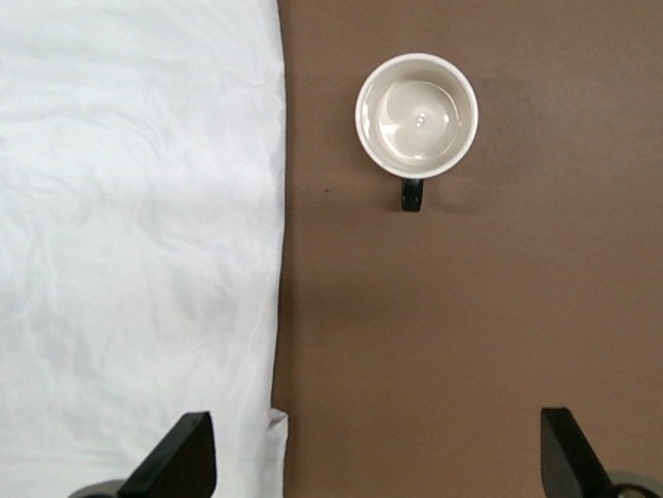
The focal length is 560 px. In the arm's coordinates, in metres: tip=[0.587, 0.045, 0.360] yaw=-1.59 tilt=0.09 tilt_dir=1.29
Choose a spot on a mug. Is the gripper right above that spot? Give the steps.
Mug: at (416, 117)
Spot straight below the gripper: (433, 244)
Offset right in the image ~ -0.014 m
Offset up in the image ~ 0.118 m
Image right, in the arm's axes = (cos(yaw), sin(yaw)) = (cos(-1.59), sin(-1.59)) = (-0.019, -1.000)
Image up, in the arm's axes = (-sin(yaw), cos(yaw)) = (1.000, -0.019)
Move = offset right * image right + offset up * image up = -0.014 * (-0.019, -1.000) + 0.118 * (1.000, -0.019) = (0.118, 0.012) m
Target = tip + move = (0.587, 0.045) + (0.118, 0.012) = (0.705, 0.057) m
Length of the move = sqrt(0.118**2 + 0.012**2) = 0.119 m
Lined up (within 0.02 m)? 0.119 >= 0.02, so no
